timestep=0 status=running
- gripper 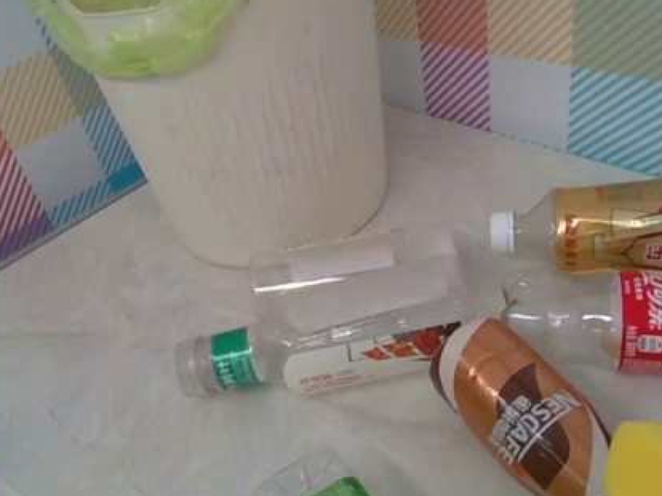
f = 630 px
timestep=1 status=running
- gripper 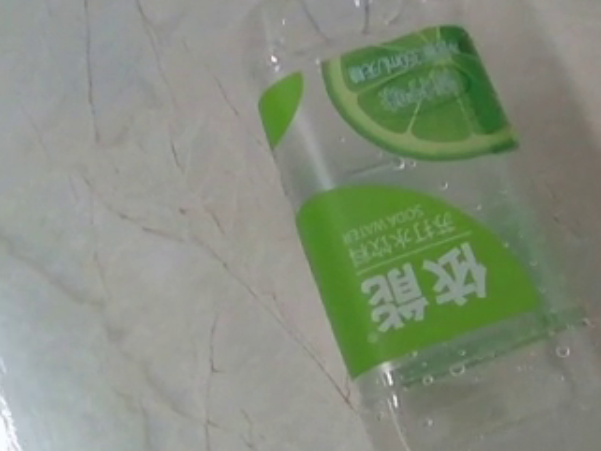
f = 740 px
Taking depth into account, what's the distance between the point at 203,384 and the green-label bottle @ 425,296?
The distance from the point at 203,384 to the green-label bottle @ 425,296 is 0.087m.
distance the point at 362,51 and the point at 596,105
The point at 596,105 lies at a distance from the point at 362,51 of about 0.087m.
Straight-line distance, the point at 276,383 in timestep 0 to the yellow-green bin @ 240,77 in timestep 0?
The Euclidean distance from the point at 276,383 in timestep 0 to the yellow-green bin @ 240,77 in timestep 0 measures 0.211m.
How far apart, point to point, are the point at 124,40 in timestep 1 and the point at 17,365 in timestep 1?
Measured point to point, the point at 124,40 in timestep 1 and the point at 17,365 in timestep 1 are 0.108m apart.
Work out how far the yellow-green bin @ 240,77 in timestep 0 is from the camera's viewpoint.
The yellow-green bin @ 240,77 in timestep 0 has a depth from the camera of 0.427m.
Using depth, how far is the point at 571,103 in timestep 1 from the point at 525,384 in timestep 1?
Straight-line distance, the point at 571,103 in timestep 1 to the point at 525,384 in timestep 1: 0.108m.
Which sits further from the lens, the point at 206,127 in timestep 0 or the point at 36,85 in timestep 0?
Depth comparison of the point at 36,85 in timestep 0 and the point at 206,127 in timestep 0: the farther is the point at 36,85 in timestep 0.
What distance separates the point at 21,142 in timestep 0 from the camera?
The point at 21,142 in timestep 0 sits 0.687m from the camera.
